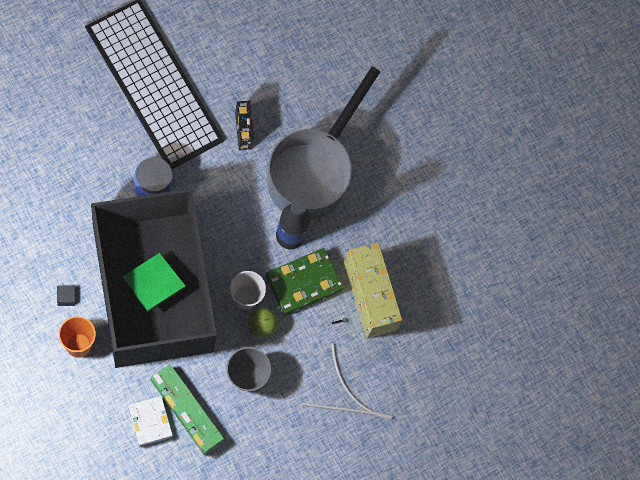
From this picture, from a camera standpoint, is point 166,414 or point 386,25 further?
point 386,25

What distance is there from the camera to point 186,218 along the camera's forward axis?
4.017 m

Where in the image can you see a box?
(372, 290)

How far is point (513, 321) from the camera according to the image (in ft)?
13.218

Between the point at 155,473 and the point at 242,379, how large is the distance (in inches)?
10.11

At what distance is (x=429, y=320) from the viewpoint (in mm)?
4013

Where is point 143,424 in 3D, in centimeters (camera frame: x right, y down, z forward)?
(-35.0, 36.6, 388.0)

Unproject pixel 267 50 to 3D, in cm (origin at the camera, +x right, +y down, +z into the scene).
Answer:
(-11.1, -40.0, 412.8)

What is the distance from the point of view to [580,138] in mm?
4142

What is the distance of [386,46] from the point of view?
4155 millimetres

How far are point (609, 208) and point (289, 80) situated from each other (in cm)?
72.5

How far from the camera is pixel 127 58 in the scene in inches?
160.53

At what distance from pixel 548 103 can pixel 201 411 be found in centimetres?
99.6

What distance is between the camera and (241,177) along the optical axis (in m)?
4.053

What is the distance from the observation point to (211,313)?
380.1 cm

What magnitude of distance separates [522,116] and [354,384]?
68.5 centimetres
